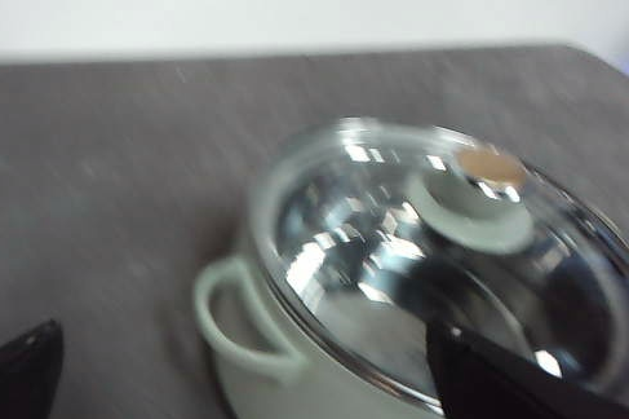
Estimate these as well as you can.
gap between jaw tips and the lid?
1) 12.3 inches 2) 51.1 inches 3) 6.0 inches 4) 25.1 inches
1
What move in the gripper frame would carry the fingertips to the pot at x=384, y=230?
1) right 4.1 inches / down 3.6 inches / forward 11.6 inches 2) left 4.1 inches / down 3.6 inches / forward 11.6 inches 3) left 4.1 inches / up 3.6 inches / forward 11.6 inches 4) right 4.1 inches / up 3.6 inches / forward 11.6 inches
1
